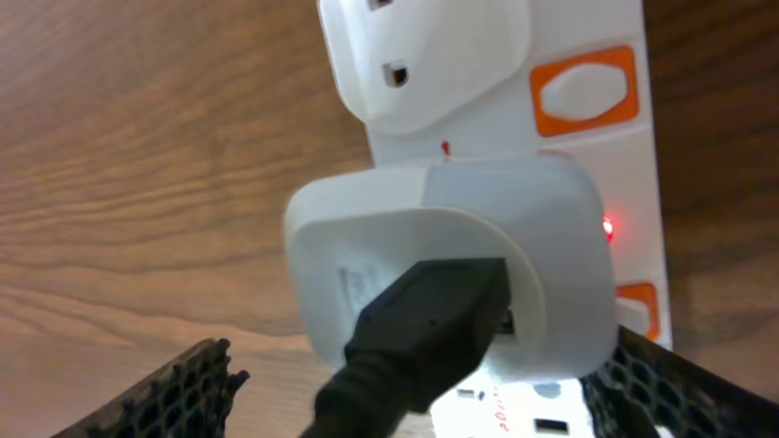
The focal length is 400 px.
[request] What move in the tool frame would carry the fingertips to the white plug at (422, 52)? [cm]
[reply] Right by 0.9 cm, then up by 6.8 cm, then forward by 2.7 cm.
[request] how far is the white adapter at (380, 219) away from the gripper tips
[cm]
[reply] Approx. 4.1 cm.
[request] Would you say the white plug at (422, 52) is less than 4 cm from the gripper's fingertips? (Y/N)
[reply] N.
